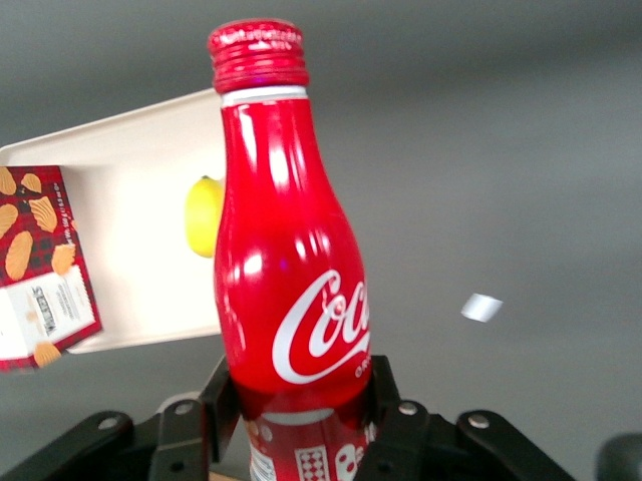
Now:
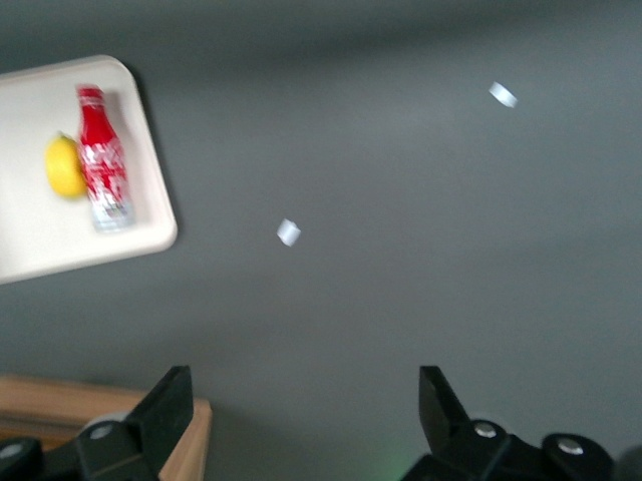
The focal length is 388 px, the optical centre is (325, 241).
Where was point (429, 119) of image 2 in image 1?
out of view
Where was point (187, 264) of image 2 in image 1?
hidden
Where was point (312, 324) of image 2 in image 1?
hidden
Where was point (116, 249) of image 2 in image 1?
hidden
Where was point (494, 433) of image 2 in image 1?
on the gripper
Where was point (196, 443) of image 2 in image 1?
out of view
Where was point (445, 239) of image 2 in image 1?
out of view
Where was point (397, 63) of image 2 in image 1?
out of view
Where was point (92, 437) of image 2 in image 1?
on the gripper
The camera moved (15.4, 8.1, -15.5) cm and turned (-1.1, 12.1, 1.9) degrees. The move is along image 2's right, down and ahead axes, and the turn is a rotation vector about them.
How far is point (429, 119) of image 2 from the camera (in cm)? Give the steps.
In image 1: out of view, so can't triangulate
Estimated depth ≈ 56.6 cm
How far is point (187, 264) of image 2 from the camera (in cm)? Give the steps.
In image 1: hidden, so can't triangulate
Estimated depth ≈ 58.6 cm
